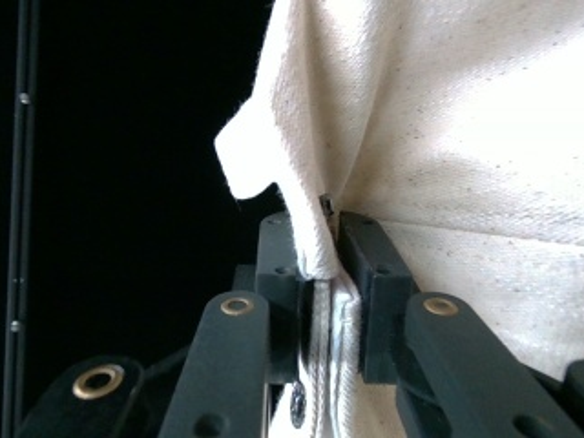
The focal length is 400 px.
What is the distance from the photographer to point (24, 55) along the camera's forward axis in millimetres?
861

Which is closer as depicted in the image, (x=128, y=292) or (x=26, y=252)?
(x=26, y=252)

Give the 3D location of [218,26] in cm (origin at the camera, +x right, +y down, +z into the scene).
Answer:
(-20.2, -52.7, 107.6)

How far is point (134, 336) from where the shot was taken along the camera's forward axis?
1.04 meters

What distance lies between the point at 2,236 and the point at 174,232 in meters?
0.39

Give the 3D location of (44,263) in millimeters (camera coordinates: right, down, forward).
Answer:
(-588, 106, 923)

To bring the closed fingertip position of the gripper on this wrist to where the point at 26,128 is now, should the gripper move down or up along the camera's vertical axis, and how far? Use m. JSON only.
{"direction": "up", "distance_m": 0.212}

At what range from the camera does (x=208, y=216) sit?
1.11 metres

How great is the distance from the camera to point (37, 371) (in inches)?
36.85

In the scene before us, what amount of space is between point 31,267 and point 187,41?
0.68 meters

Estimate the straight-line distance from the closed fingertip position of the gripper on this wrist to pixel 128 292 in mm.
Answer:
1025

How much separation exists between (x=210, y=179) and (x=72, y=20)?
1.621 feet

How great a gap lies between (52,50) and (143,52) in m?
0.20

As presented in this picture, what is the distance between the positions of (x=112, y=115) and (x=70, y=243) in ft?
1.08

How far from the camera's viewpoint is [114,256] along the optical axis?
39.23 inches

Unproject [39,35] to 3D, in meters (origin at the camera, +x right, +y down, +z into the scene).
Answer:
(-0.570, -0.414, 0.873)

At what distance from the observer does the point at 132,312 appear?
1.03 meters

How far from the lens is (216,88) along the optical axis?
1.09 m

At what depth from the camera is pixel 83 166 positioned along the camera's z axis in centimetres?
94.4

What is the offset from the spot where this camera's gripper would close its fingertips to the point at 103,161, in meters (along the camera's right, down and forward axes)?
(-0.471, -0.148, 0.850)

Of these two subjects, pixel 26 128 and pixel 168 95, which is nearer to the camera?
pixel 26 128

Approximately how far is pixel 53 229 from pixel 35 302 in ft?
0.59

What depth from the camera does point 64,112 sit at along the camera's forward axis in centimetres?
91.3
